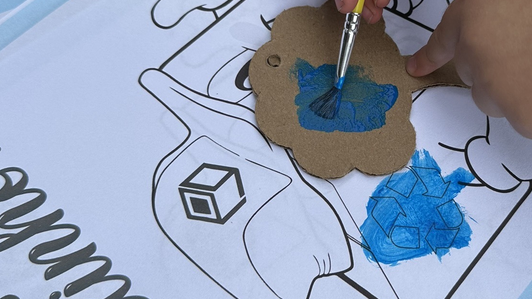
What's the distance between the point at [254, 75] and the cardboard flower-shaped tag at [362, 98], in inches? Just the number.
1.6
Tell me how far into the scene the cardboard flower-shaped tag sits, measured from the camera. (in inches) Just the number.
14.1
How far from the point at [8, 293] is the point at [18, 168], in inches? Just the number.
1.8
